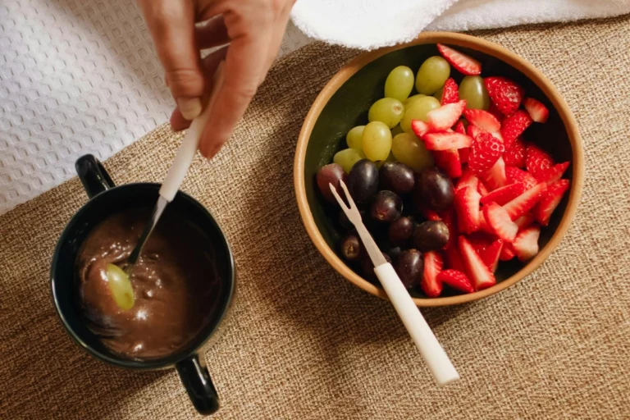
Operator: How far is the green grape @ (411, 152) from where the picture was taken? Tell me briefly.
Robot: The camera is 56.2 cm from the green grape @ (411, 152).
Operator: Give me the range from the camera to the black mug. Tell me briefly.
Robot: 51.7 cm.
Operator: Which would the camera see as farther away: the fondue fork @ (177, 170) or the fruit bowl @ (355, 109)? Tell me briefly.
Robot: I'd go with the fruit bowl.
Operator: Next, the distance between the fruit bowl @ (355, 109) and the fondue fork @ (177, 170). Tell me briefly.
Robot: Roughly 16.4 cm in a straight line.
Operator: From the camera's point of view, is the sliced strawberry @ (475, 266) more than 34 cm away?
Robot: Yep.
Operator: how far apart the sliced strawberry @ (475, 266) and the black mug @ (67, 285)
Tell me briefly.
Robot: ~25.2 cm
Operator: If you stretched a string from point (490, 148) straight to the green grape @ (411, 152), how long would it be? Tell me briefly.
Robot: 5.0 cm or so.
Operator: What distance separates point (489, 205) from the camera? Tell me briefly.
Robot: It's 55.3 cm away.
